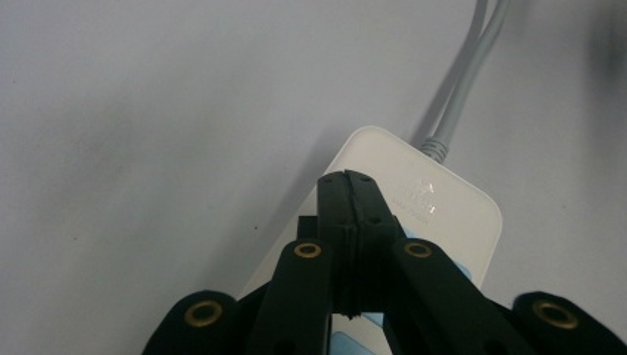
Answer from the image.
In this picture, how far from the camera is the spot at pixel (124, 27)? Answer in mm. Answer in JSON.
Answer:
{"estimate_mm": 166}
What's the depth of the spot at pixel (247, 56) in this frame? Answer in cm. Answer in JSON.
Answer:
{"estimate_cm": 17.1}
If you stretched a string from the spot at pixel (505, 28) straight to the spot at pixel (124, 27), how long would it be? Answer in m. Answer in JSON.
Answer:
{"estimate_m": 0.227}
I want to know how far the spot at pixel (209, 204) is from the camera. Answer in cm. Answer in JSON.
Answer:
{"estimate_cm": 14.1}
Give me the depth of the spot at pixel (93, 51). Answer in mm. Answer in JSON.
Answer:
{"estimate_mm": 158}
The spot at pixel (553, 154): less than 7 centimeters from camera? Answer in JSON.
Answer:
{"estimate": false}
